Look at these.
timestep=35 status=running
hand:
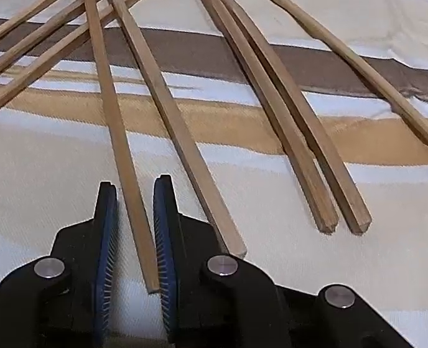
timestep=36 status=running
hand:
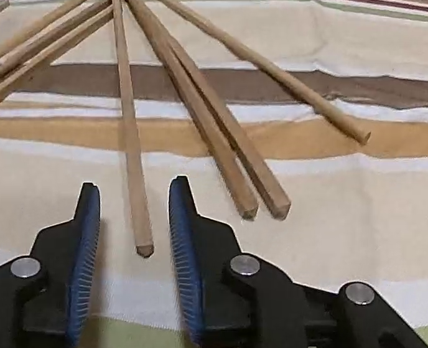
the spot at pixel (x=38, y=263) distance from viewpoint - 7.8 cm.
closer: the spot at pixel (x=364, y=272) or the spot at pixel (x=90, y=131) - The spot at pixel (x=364, y=272).
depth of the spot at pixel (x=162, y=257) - 12.9 cm.
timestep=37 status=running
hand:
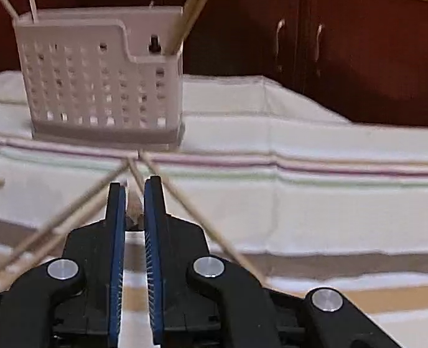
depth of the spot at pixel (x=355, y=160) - 41.4 cm.
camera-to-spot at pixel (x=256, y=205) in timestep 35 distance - 13.5 cm.
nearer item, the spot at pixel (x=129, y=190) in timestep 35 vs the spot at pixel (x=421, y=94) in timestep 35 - The spot at pixel (x=129, y=190) in timestep 35.
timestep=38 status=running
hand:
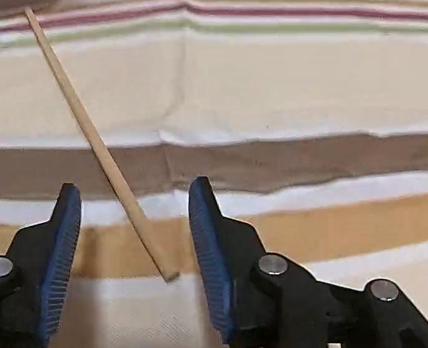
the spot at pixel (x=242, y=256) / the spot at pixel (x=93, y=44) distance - 18.6 cm.
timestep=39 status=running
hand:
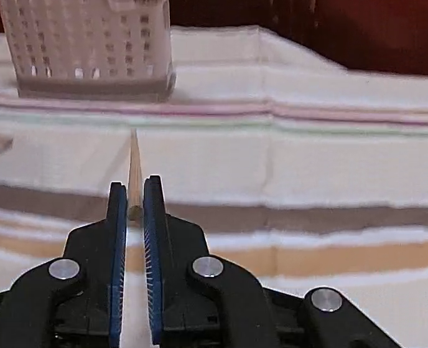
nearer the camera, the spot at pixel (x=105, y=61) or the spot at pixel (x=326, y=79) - The spot at pixel (x=105, y=61).
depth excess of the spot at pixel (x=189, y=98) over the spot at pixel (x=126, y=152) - 7.1 cm.
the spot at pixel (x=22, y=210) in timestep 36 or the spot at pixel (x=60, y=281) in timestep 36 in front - The spot at pixel (x=60, y=281) in timestep 36.
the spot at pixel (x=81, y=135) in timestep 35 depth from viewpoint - 14.8 cm.
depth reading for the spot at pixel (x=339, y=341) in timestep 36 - 7.3 cm.
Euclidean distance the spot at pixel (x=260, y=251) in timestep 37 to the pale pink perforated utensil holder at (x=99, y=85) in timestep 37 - 23.3 cm.
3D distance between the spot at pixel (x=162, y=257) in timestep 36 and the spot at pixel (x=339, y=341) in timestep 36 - 7.2 cm.
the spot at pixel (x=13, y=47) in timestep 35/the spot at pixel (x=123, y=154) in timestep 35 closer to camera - The spot at pixel (x=123, y=154) in timestep 35.
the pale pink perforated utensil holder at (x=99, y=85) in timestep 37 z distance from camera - 37.9 cm.
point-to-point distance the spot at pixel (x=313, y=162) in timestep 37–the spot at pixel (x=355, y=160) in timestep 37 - 5.1 cm.
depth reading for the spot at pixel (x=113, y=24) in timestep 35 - 19.0 cm.
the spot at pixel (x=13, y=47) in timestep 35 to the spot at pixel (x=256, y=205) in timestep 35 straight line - 14.9 cm.
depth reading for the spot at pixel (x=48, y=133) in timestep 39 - 34.7 cm.
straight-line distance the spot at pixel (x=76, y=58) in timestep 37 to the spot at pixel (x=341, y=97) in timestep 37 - 52.2 cm.
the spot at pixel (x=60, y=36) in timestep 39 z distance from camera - 34.7 cm.
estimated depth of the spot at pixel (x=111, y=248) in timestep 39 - 9.1 cm.
